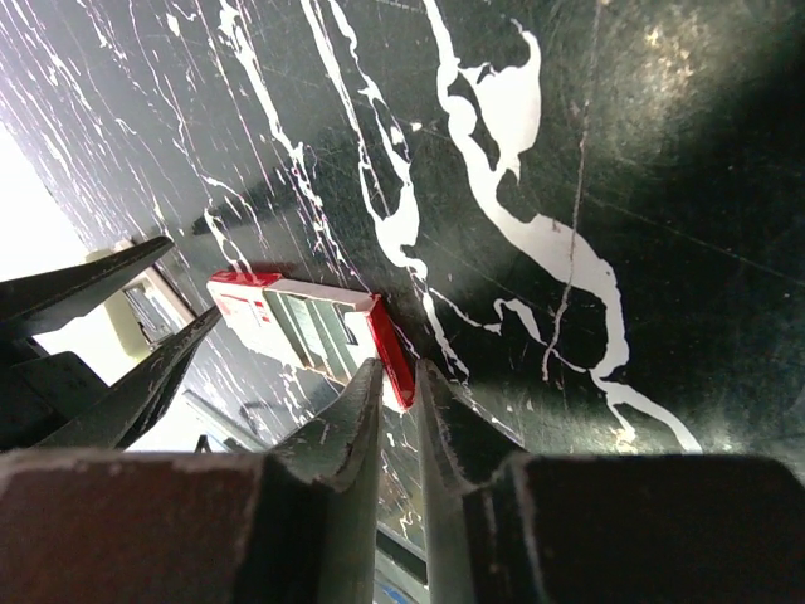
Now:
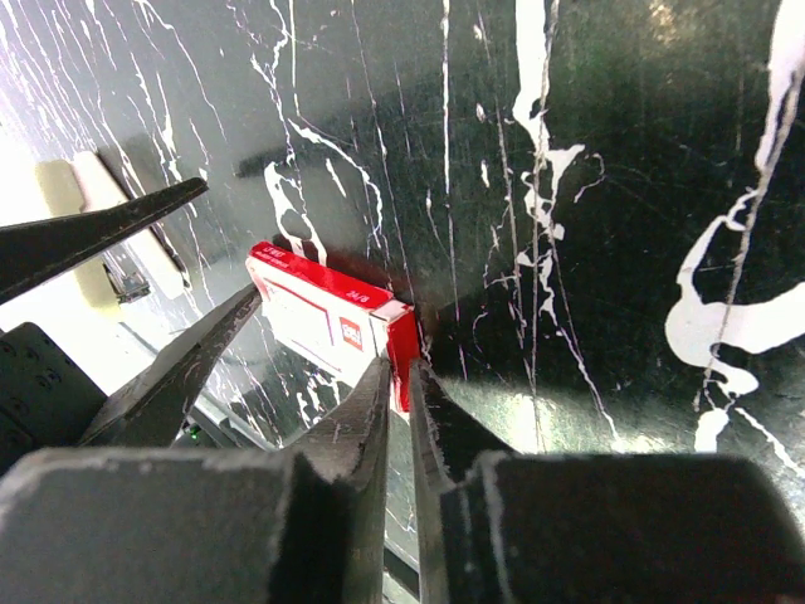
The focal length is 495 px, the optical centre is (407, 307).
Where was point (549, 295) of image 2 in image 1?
[336, 246]
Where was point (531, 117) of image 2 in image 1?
[279, 133]
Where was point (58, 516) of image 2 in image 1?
on the gripper
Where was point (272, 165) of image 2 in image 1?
[205, 210]
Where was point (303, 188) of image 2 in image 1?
[223, 220]
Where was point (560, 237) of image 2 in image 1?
[321, 203]
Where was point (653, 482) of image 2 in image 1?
on the gripper
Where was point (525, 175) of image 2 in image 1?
[293, 170]
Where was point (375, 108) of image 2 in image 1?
[228, 152]
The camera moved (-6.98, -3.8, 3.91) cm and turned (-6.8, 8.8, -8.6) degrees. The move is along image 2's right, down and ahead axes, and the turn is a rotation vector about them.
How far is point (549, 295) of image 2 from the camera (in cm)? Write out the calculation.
Match in image 1: (336, 246)
Lens distortion: small
Corrected for the turn = (336, 246) rotated by (6.8, -8.8, 8.6) degrees = (269, 166)
Parallax in x = 269 - 549 = -280 px
Pixels from centre = 269 - 407 = -138 px
Depth = (focal length * move right - pixels from centre * move ahead) / parallax = (495 * (-6.98) - (-138) * 3.91) / (-280) = (-3455.1 - (-539.58)) / (-280) = -2915.52 / (-280) = 10.4 cm
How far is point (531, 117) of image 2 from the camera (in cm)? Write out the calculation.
Match in image 1: (279, 133)
Lens distortion: small
Corrected for the turn = (279, 133) rotated by (6.8, -8.8, 8.6) degrees = (220, 27)
Parallax in x = 220 - 531 = -311 px
Pixels from centre = 220 - 407 = -187 px
Depth = (focal length * move right - pixels from centre * move ahead) / parallax = (495 * (-6.98) - (-187) * 3.91) / (-311) = (-3455.1 - (-731.17)) / (-311) = -2723.93 / (-311) = 8.8 cm
